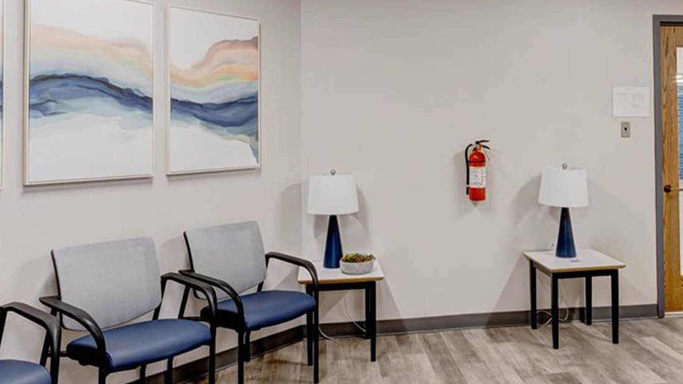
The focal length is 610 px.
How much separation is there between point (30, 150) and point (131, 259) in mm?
505

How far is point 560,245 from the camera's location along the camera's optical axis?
3150 millimetres

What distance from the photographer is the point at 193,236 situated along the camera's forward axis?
8.20ft

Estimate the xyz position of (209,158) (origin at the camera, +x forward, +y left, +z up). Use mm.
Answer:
(2659, 573, 144)

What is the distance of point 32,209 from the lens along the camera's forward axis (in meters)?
2.08

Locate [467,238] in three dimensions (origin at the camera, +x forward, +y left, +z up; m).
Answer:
(3.28, -0.68, -0.25)

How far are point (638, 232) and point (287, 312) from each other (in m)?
2.14

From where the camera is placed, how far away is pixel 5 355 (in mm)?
2007

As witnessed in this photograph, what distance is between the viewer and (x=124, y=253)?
2.22 m

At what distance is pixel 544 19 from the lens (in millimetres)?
3314

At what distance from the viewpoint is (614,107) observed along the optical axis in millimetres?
3372

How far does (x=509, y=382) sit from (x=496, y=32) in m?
1.81

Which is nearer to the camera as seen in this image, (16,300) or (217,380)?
(16,300)

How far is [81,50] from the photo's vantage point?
220 cm

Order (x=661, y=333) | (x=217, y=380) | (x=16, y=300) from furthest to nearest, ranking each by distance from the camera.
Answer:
(x=661, y=333), (x=217, y=380), (x=16, y=300)

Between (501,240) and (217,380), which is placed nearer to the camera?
(217,380)

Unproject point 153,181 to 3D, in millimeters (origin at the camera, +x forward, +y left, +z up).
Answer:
(2474, 758, 41)

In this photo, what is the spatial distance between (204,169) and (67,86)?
2.19 feet

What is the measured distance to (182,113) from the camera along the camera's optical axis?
2555 millimetres

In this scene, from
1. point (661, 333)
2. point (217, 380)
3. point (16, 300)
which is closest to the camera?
point (16, 300)

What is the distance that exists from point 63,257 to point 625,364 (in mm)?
2354

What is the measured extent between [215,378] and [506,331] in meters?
1.56

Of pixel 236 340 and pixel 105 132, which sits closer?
pixel 105 132
